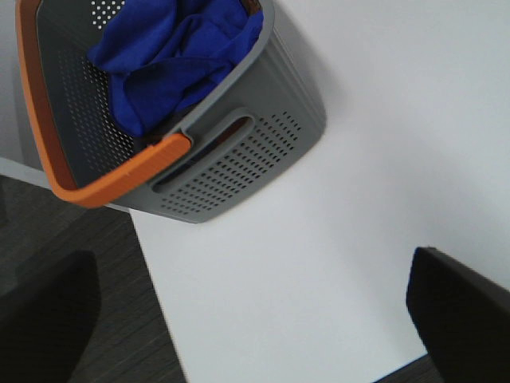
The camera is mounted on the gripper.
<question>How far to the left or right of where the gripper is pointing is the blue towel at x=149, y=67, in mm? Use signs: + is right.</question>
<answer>-116</answer>
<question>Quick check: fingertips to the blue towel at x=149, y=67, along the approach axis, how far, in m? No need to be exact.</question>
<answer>0.37</answer>
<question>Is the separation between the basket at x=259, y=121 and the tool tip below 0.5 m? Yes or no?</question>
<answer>Yes.</answer>
